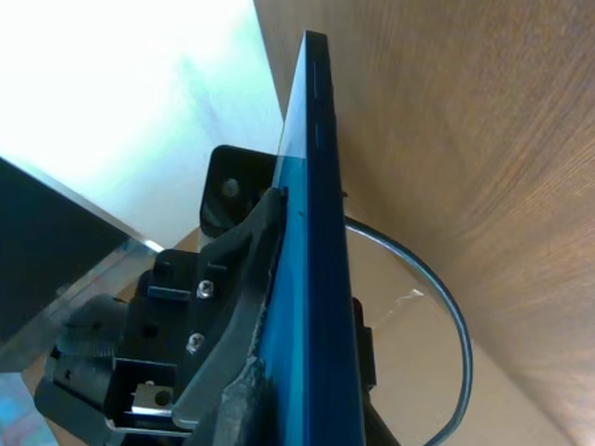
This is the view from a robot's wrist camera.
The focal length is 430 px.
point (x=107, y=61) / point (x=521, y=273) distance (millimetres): 544
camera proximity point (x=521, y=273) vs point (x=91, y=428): point (x=91, y=428)
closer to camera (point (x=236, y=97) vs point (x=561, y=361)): point (x=561, y=361)
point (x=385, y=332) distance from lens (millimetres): 853
